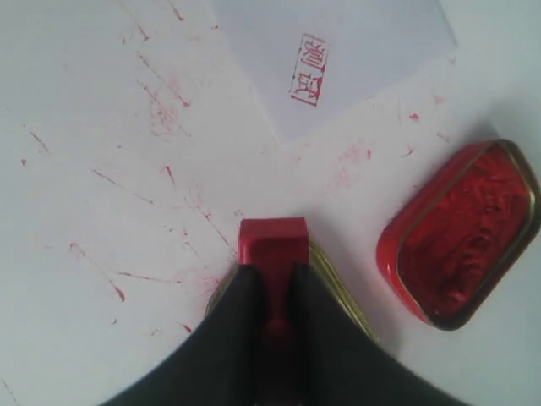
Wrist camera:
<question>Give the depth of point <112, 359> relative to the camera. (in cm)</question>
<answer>Depth: 22.3cm.</answer>
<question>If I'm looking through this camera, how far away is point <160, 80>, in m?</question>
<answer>About 0.227m from the camera.</answer>
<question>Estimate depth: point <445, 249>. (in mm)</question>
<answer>It's 300mm away.</answer>
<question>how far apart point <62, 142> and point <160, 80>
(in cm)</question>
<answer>roughly 5.9cm</answer>
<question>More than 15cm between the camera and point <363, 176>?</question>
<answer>yes</answer>
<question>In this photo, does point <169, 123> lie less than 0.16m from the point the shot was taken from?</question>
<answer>no</answer>
